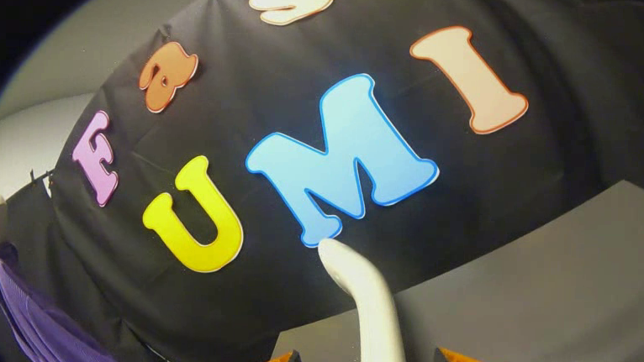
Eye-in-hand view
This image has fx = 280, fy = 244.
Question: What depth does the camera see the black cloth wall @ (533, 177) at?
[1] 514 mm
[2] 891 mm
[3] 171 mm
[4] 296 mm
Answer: 1

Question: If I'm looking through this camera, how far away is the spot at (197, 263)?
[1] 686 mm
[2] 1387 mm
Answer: 1

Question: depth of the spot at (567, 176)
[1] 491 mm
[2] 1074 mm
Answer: 1

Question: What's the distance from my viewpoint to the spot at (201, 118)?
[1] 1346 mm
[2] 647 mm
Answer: 2

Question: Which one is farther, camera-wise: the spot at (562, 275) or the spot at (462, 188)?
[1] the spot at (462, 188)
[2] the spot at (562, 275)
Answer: 1

